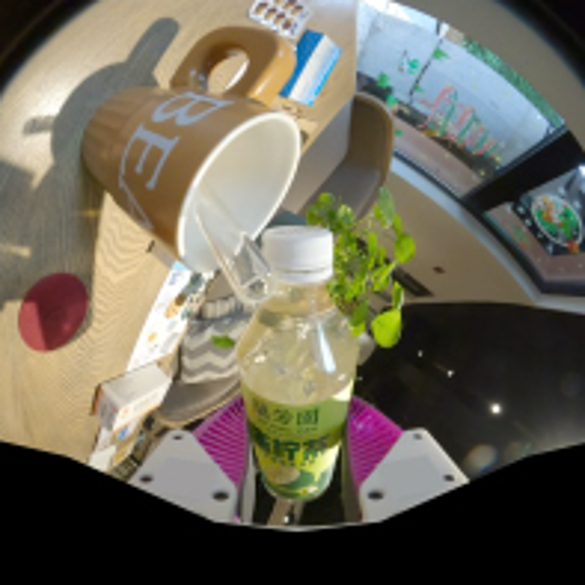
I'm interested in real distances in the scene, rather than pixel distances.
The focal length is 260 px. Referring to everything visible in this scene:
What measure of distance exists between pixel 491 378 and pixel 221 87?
324.0 centimetres

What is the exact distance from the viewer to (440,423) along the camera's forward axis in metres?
2.663

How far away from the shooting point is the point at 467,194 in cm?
125.6

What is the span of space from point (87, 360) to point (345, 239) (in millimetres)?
377

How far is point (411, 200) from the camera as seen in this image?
5.392ft

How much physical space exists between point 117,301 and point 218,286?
0.858 metres

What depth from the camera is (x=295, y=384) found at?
89mm

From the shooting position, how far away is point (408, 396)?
11.661 ft

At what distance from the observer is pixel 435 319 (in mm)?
3592

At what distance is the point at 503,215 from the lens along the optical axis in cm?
114.8

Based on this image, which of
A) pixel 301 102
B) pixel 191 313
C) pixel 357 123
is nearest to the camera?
pixel 301 102

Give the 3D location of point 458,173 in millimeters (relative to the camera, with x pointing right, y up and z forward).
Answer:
(979, 710, 1178)

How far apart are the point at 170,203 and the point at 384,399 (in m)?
4.782

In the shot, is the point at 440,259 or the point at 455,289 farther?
the point at 455,289

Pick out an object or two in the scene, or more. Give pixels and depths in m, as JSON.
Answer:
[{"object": "tan mug", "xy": [197, 149], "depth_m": 0.075}]

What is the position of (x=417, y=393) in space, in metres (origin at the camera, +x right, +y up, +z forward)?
(1.882, -1.528, 3.392)

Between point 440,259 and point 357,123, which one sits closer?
point 357,123

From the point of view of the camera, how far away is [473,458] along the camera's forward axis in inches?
73.94
